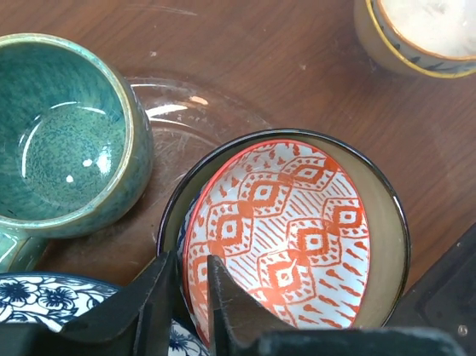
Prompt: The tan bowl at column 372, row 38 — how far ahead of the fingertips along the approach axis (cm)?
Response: 16.1 cm.

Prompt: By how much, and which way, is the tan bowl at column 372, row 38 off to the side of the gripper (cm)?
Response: Right 12.5 cm.

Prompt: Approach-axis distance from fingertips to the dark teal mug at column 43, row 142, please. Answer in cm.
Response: 10.2 cm.

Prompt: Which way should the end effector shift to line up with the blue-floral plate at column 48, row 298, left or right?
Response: Left.

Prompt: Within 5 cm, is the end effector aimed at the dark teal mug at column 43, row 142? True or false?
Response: False.

